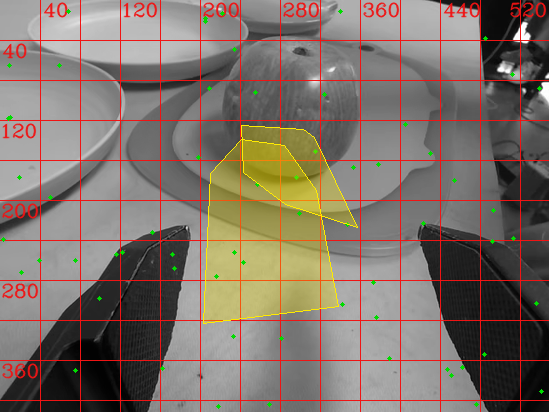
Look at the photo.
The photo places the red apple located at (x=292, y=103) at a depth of sixteen centimetres.
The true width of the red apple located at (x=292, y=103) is seven centimetres.
